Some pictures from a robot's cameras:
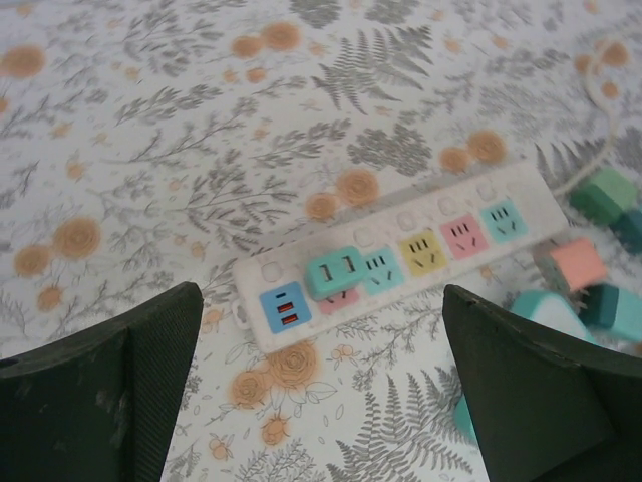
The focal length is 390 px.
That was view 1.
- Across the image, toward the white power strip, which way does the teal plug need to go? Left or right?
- Right.
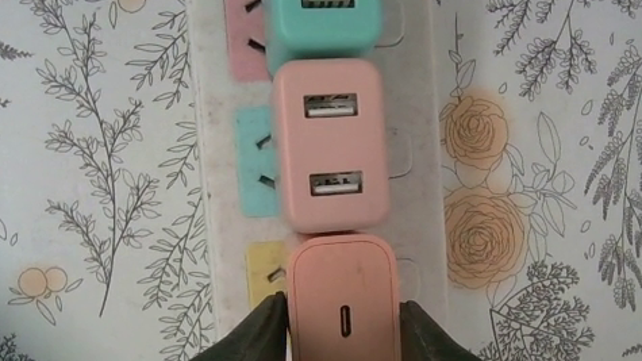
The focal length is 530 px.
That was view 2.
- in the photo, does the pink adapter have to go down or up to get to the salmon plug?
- Down.
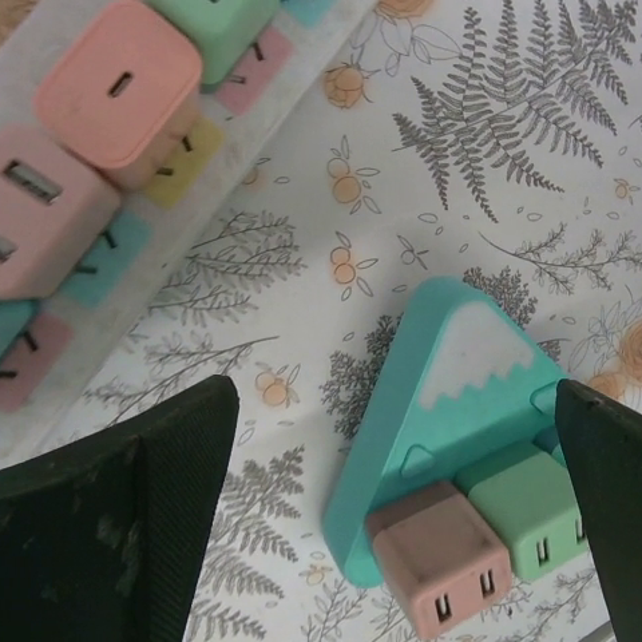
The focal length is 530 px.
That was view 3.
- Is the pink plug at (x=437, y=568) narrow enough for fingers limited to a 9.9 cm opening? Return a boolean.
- True
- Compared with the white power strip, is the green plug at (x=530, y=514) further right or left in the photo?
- Right.
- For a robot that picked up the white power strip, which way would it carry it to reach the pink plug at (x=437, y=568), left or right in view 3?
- Right.
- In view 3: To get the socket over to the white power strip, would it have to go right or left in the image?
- Left.
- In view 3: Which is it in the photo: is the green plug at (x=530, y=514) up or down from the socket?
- Down.
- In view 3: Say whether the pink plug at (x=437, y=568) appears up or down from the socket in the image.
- Down.
